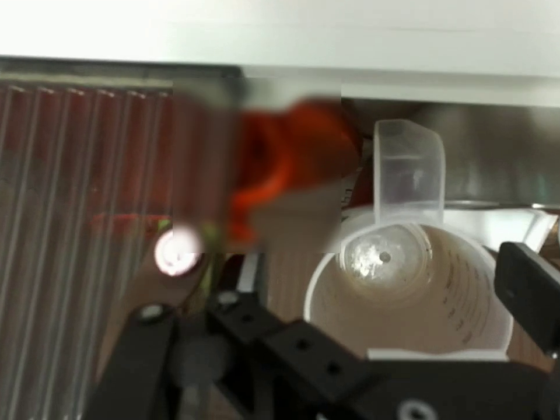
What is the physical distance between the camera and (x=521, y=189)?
0.548 ft

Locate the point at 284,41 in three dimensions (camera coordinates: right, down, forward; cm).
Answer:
(0.1, -5.3, 13.5)

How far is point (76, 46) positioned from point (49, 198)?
53 mm

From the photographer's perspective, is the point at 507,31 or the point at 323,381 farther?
the point at 507,31

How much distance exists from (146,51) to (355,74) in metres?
0.068

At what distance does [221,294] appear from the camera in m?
0.116

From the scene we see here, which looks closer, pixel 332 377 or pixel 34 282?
pixel 332 377

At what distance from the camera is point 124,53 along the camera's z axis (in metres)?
0.143

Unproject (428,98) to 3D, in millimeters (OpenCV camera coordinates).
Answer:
(48, -36, 136)

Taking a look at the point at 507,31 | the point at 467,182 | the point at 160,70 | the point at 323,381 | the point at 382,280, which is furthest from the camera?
the point at 382,280

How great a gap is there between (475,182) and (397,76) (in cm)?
6.5

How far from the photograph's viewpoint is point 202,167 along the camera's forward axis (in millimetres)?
145

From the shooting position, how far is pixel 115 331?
130 mm

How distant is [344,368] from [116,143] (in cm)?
11.1

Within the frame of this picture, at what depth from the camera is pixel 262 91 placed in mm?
144

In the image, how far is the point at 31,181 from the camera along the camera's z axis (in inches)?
6.12

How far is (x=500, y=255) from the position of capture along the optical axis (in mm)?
156

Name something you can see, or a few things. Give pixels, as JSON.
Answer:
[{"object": "clear jug", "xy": [409, 292]}]
